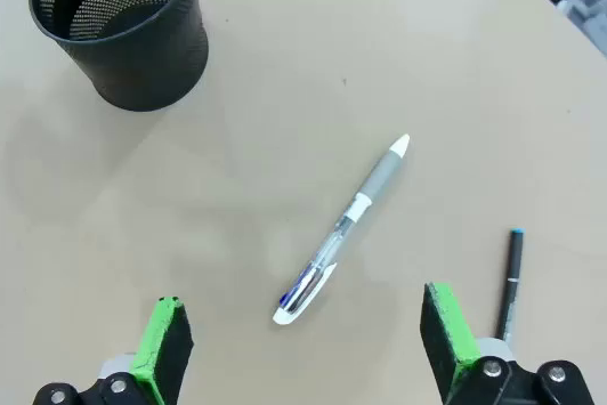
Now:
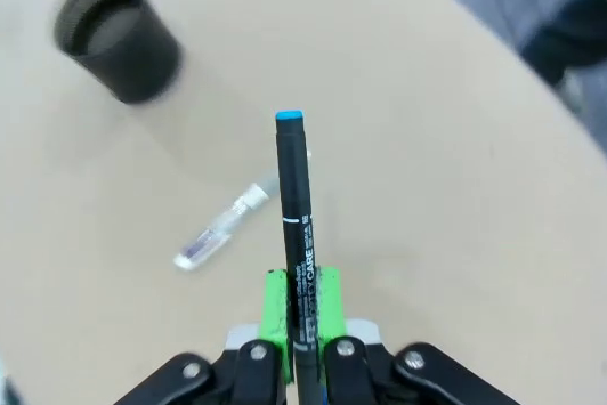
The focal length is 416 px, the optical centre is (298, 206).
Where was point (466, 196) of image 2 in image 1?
[557, 163]
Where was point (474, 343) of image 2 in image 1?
[584, 309]
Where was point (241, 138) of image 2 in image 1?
[317, 134]
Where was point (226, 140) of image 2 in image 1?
[298, 140]
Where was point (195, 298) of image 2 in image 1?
[306, 356]
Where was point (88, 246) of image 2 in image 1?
[127, 329]
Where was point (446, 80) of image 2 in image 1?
[514, 39]
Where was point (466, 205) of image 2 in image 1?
[559, 172]
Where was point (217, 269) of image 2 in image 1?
[327, 313]
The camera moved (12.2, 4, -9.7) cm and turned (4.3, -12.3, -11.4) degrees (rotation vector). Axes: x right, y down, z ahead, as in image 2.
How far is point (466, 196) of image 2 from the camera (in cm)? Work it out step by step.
In image 1: (557, 163)
Lens distortion: too large to triangulate
Depth by eye ≈ 33.0 cm
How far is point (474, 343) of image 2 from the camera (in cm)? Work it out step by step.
In image 1: (584, 309)
Lens distortion: too large to triangulate
Depth by eye ≈ 31.3 cm
